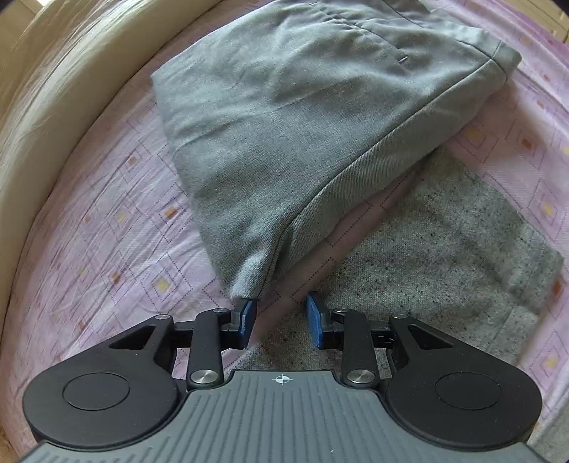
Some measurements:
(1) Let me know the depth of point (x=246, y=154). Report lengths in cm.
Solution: Approx. 15.9 centimeters.
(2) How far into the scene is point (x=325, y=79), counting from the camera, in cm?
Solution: Approx. 15.3 centimeters.
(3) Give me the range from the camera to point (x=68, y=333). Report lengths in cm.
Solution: Approx. 20.9 centimeters.
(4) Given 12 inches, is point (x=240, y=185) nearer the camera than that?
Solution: Yes.
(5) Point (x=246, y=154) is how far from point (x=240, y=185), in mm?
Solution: Approx. 21 millimeters.
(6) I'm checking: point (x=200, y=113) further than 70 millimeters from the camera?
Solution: Yes.
